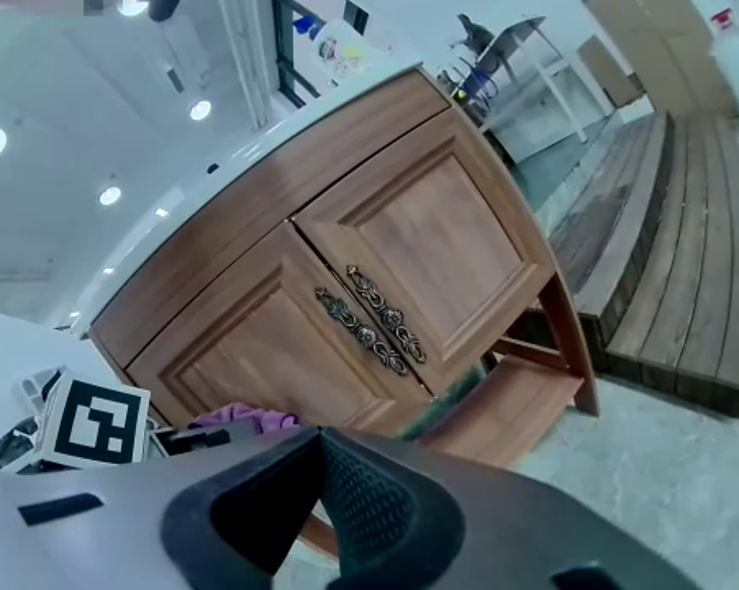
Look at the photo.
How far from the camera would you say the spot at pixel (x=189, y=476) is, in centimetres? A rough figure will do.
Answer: 5 centimetres
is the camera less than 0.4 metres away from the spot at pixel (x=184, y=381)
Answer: yes
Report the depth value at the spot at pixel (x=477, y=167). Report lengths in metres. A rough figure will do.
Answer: 0.31 metres
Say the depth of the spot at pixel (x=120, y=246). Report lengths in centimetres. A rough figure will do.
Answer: 394 centimetres
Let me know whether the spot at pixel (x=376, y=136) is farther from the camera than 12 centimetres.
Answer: yes
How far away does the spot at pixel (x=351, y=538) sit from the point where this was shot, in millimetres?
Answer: 72 millimetres
